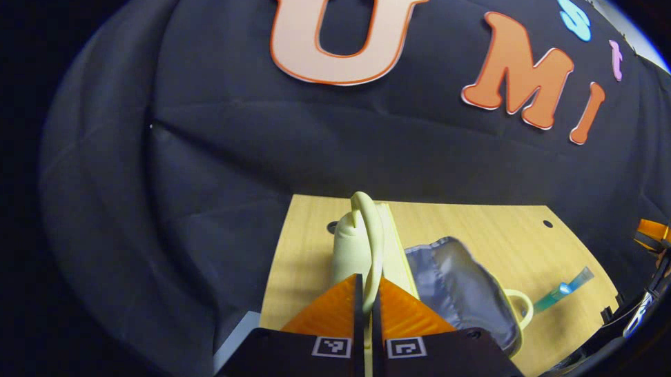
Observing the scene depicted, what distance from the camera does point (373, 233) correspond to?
0.126m

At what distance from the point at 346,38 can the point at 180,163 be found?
586 millimetres

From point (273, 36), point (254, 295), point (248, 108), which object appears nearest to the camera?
point (273, 36)

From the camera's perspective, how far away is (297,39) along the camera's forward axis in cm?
37.9

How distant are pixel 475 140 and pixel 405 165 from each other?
22.1 centimetres

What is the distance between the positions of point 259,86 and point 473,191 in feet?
2.400

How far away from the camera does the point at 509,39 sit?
0.957ft

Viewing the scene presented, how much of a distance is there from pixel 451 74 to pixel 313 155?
42.8 centimetres

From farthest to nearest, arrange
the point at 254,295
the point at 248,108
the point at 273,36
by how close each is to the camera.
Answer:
1. the point at 254,295
2. the point at 248,108
3. the point at 273,36

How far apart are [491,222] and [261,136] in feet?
2.650

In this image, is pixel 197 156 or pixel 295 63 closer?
pixel 295 63

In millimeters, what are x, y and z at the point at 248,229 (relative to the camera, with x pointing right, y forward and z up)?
(-285, 665, -148)

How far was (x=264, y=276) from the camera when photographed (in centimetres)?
78.0

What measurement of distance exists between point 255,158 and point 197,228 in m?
0.351

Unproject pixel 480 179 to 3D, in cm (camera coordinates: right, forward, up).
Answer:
(46.3, 60.2, 3.1)

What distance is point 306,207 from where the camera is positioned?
0.671 metres

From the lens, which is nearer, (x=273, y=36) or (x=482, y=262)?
(x=273, y=36)

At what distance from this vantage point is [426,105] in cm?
46.8

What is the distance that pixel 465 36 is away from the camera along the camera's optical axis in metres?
0.329

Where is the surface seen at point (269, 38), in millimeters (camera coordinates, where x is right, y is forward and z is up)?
(-167, 377, 379)

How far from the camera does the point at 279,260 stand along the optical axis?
513 millimetres

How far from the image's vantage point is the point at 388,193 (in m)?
0.670

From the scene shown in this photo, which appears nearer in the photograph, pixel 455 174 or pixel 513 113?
pixel 513 113
